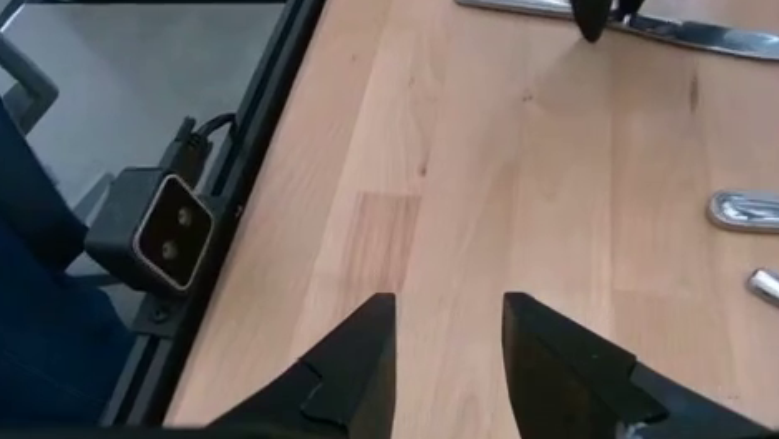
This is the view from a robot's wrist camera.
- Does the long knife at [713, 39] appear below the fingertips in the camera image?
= nope
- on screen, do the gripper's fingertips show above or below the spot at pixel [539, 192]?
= below
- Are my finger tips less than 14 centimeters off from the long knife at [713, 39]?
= nope
